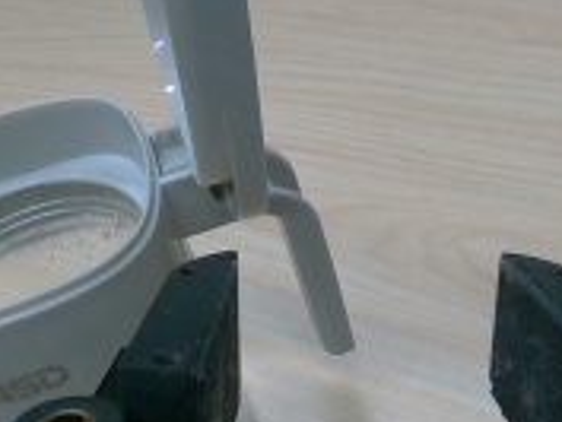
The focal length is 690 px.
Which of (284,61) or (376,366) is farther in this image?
(284,61)

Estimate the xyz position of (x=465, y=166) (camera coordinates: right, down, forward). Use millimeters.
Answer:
(80, -19, 298)

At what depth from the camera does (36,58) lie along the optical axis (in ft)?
1.452

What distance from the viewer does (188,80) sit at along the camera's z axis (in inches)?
4.86

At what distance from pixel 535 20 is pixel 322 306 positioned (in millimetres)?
268

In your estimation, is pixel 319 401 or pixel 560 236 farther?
pixel 560 236

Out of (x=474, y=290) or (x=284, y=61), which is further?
(x=284, y=61)

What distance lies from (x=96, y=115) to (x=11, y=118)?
2.2 centimetres

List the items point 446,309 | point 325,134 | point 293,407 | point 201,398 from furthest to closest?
point 325,134 > point 446,309 > point 293,407 > point 201,398

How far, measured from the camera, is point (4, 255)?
0.175 meters

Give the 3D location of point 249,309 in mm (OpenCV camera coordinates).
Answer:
(-11, 37, 256)

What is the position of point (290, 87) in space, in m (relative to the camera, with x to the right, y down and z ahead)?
(0.006, -0.065, 0.370)

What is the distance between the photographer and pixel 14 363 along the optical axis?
130 millimetres

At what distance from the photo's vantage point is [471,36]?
379 millimetres

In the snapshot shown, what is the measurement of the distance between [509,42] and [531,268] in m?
0.307

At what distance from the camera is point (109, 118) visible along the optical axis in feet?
0.575

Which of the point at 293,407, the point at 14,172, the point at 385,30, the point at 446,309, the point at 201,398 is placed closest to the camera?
the point at 201,398

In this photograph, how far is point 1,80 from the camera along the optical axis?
1.406 feet

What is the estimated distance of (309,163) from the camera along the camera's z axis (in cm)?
31.8

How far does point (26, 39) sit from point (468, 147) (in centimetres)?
30.7

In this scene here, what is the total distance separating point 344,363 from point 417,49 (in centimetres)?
21.0

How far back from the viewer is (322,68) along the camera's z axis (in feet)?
1.245

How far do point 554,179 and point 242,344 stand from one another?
0.477 ft
